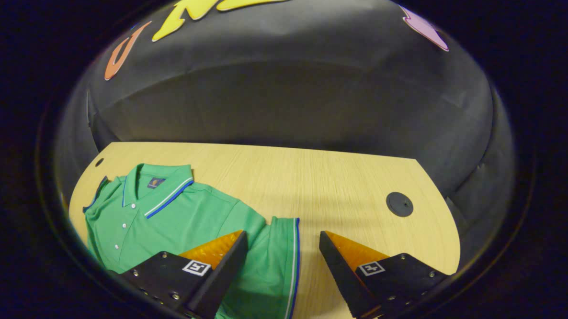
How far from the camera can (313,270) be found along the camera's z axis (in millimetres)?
107

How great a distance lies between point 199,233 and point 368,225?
193 millimetres

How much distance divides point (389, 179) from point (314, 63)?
24.3cm

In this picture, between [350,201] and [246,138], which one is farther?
[246,138]

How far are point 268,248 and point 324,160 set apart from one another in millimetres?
181

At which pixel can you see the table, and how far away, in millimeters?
(311,181), 211 millimeters

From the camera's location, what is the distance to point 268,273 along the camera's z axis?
0.341ft

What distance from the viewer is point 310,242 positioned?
0.438ft

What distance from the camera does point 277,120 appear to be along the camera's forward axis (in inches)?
10.78

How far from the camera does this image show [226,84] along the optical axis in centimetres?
22.7

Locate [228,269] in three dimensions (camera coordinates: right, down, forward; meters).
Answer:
(-0.039, 0.087, 0.075)

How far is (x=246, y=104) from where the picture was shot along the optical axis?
0.254 meters

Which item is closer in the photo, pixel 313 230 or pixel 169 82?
pixel 313 230

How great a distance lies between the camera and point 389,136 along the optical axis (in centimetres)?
26.3

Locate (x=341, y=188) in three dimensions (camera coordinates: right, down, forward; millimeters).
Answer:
(79, 45, 198)

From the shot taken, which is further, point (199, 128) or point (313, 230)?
point (199, 128)

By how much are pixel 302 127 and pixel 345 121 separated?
81 mm

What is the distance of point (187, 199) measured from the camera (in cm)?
17.3
